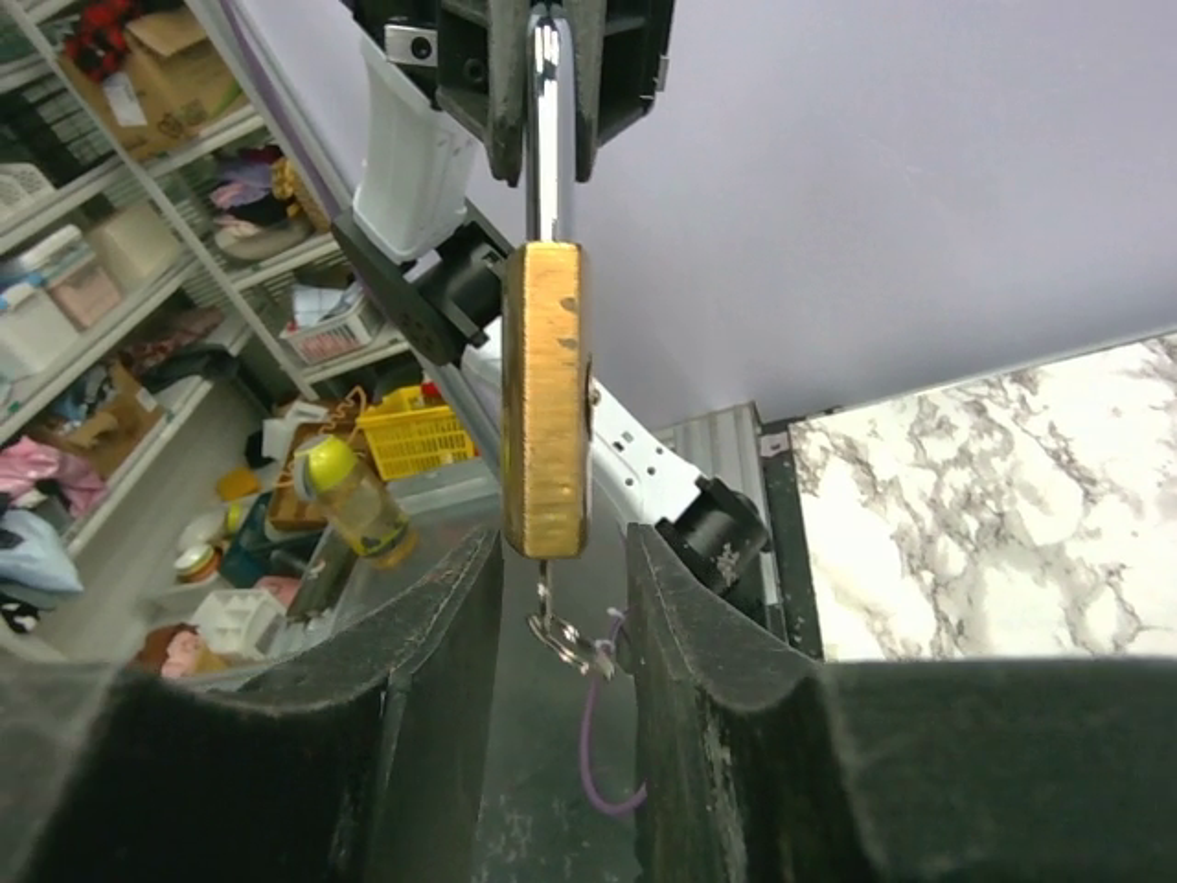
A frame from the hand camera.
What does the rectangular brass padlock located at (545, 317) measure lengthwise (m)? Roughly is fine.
I'd say 0.05 m.
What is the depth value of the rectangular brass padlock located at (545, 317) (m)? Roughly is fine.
It's about 0.11 m away.
